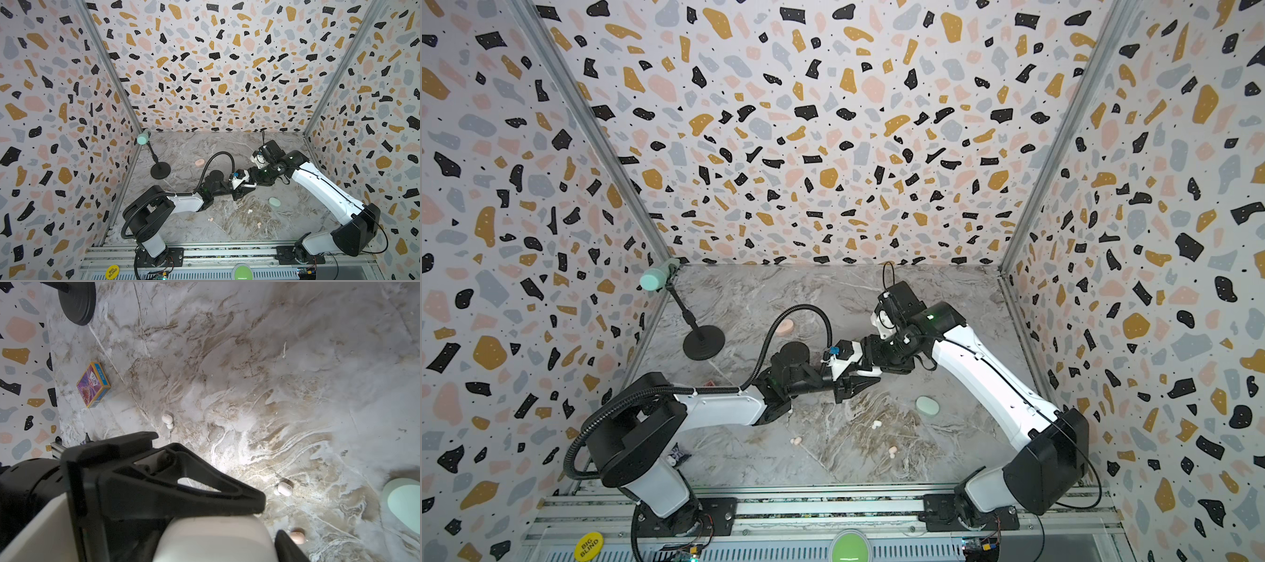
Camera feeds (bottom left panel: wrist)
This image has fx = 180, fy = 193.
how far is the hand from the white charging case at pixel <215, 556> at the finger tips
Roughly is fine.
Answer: I'd put it at 19 mm.
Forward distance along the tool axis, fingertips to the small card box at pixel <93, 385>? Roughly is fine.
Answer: Around 349 mm forward.
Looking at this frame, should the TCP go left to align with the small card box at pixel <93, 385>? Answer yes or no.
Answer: Yes.
